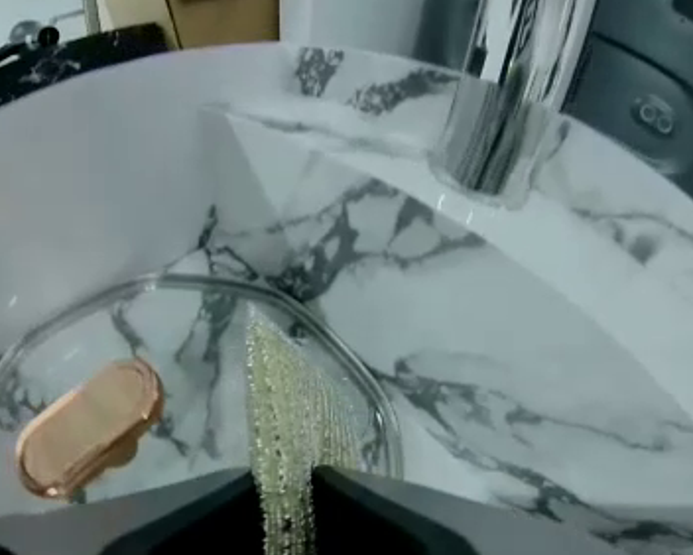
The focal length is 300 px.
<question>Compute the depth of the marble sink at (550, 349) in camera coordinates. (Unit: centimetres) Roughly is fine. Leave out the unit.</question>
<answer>11</answer>
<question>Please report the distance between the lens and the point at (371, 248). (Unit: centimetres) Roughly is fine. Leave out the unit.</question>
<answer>15</answer>
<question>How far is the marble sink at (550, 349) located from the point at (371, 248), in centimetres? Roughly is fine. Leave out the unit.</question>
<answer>9</answer>
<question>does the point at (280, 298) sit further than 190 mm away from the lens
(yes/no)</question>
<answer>Yes.</answer>
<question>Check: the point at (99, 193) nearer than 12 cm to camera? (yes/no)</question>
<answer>No.</answer>
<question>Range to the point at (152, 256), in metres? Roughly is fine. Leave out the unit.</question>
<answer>0.24</answer>
